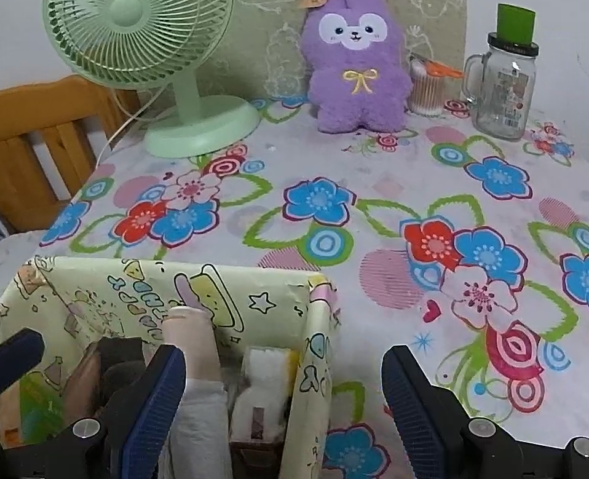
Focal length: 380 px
Prompt: Would you say pixel [298, 292] or pixel [122, 31] is farther from the camera? Use a full sentence.
Response: Ranking pixel [298, 292] and pixel [122, 31] by depth, the farther comes out as pixel [122, 31].

Prompt: What's the distance between pixel [254, 439] and pixel [298, 292]? Use a full sentence.
Response: Going straight from pixel [254, 439] to pixel [298, 292] covers 74 mm.

Prompt: What's the depth to pixel [579, 264]? Use a full sentence.
Response: Relative to the camera, pixel [579, 264] sits at a depth of 290 mm.

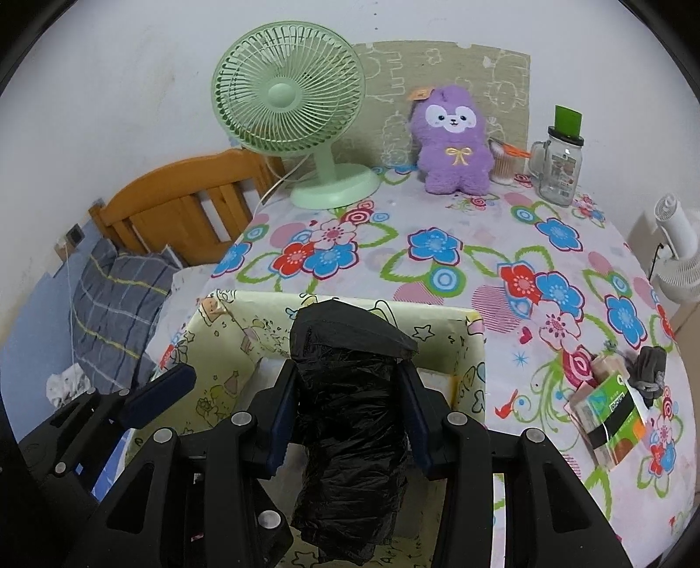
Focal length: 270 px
Prompt: Would you say pixel [457, 83] or pixel [326, 458] is farther from the camera? Use a full sentence.
Response: Ranking pixel [457, 83] and pixel [326, 458] by depth, the farther comes out as pixel [457, 83].

Prompt: What's the distance between pixel [516, 133] and pixel [471, 375]? Use a full sentence.
Response: Going straight from pixel [516, 133] to pixel [471, 375] covers 563 mm.

Prompt: What's the depth to pixel [562, 192]? Use a full sentence.
Response: Relative to the camera, pixel [562, 192] sits at a depth of 343 mm.

